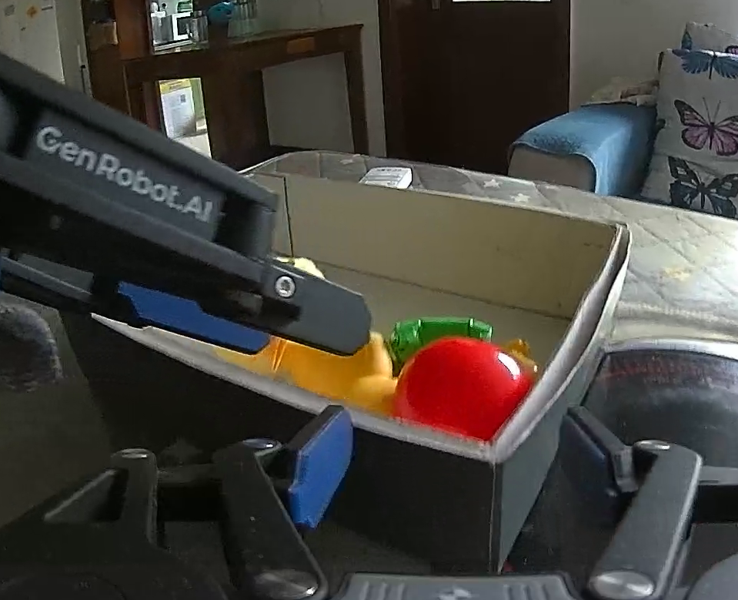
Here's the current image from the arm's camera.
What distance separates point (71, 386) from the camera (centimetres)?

32.9 cm.

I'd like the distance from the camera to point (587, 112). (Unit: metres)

1.368 m.

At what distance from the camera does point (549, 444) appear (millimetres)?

207 mm.

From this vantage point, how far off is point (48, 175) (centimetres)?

7.9 cm.

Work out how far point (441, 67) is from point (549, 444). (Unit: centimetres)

246.9 cm.

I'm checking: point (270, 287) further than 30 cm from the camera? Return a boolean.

False

